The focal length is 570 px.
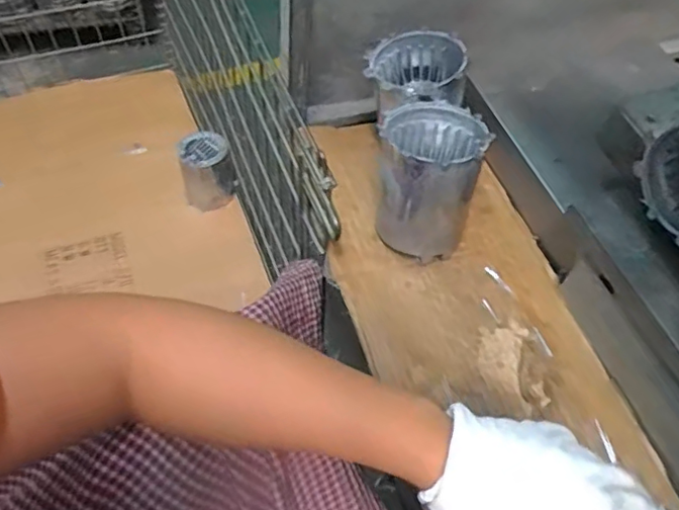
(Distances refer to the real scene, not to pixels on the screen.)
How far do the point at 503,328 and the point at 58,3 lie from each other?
170.2 centimetres

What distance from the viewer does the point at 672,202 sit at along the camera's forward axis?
47.6cm

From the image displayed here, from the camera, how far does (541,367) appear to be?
50.9 centimetres

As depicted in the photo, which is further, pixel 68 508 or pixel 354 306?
pixel 354 306

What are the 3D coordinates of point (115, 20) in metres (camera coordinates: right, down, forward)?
(-0.675, -0.705, 1.720)

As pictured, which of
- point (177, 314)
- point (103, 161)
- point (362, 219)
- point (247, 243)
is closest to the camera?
point (177, 314)

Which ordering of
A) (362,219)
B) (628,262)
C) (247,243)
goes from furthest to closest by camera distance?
(247,243) → (362,219) → (628,262)

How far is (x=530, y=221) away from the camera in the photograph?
1.978ft

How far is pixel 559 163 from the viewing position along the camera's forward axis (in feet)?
1.883

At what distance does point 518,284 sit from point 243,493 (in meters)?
0.317

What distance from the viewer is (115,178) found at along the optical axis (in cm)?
108.7

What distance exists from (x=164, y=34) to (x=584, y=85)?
3.697 feet

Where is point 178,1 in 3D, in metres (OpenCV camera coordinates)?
(-0.368, -0.578, 1.304)

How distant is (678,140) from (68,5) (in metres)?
1.717

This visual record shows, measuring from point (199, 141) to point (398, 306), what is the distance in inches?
24.43

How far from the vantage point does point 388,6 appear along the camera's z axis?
61.0 cm

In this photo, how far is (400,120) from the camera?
539 millimetres

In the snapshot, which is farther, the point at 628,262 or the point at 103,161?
the point at 103,161

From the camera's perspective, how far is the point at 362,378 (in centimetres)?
38.4

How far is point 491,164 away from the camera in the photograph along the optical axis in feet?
2.087

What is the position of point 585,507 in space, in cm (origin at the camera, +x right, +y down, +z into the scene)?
(14.2, 14.6, 33.5)

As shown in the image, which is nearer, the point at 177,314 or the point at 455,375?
the point at 177,314

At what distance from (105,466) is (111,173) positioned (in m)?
0.831
